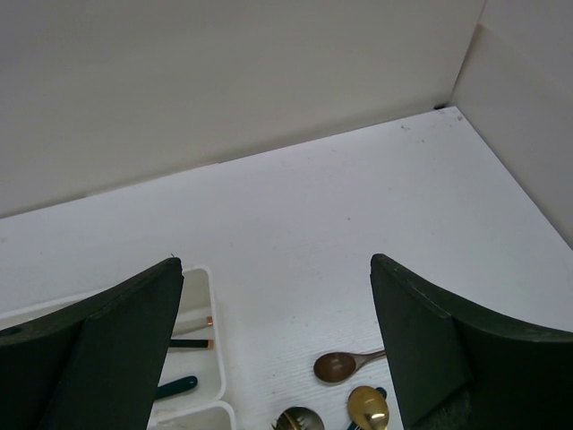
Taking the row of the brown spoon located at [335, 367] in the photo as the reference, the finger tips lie above it.
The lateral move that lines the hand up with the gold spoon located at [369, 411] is 9 cm right.
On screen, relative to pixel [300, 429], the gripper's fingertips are higher.
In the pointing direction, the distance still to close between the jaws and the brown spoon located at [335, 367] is 4 cm.
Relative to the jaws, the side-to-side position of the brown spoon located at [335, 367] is 6 cm right.
